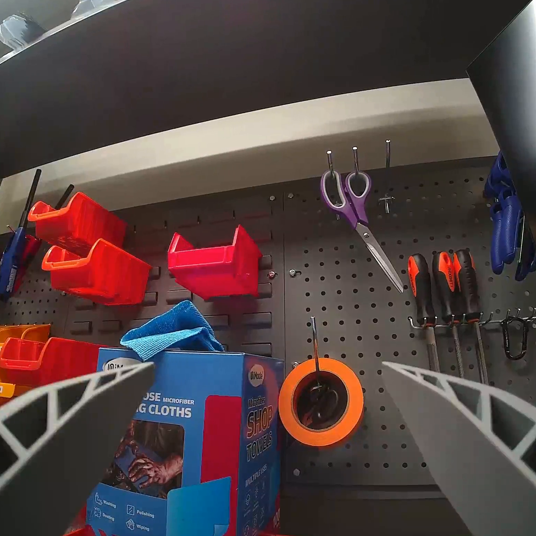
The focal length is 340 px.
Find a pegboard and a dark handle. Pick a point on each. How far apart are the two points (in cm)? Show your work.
Pegboard: pixel (337, 286), depth ~ 53.5 cm
Dark handle: pixel (417, 267), depth ~ 48.0 cm
Difference in the image plane ~ 11.0 cm
Depth difference = 53.5 - 48.0 = 5.5 cm
Total distance = sqrt(difference in the image plane**2 + depth difference**2) = sqrt(11.0**2 + 5.5**2) = 12.3 cm
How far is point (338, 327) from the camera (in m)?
0.515
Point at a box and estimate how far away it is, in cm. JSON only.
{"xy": [183, 505], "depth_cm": 30.2}
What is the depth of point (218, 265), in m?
0.450
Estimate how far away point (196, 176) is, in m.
0.843
